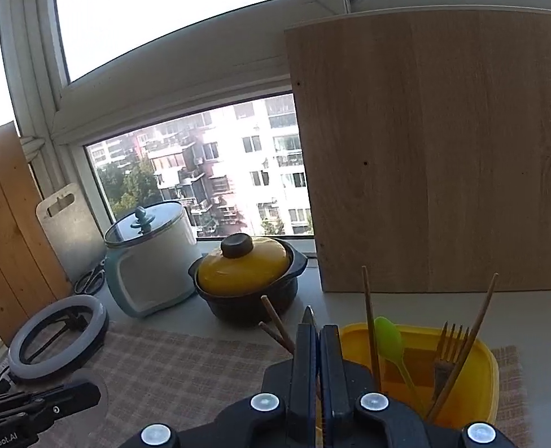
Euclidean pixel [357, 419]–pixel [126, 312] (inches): 23.1
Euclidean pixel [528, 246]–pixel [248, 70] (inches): 19.7
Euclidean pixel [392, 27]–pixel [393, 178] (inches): 8.2
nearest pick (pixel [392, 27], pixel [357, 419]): pixel [357, 419]
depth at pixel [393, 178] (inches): 18.0
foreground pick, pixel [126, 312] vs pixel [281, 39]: pixel [281, 39]
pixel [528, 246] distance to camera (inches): 16.0
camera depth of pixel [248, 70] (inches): 20.0
